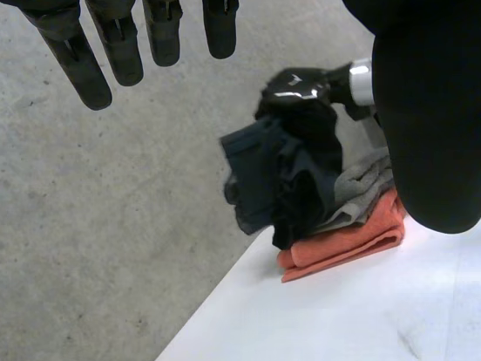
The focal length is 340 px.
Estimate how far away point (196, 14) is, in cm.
109.9
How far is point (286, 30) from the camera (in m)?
1.439
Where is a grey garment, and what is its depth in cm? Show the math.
Pixel: (361, 185)
Edges: (336, 179), (372, 208)
Apparent size = sqrt((372 - 336)^2 + (208 - 179)^2) = 46 px
Actual size: about 7.1 cm
Distance = focal length * actual size / apparent size = 340 * 7.1 / 46 = 52.5 cm
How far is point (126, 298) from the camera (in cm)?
69.0
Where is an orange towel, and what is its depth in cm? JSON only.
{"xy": [326, 250], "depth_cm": 55.5}
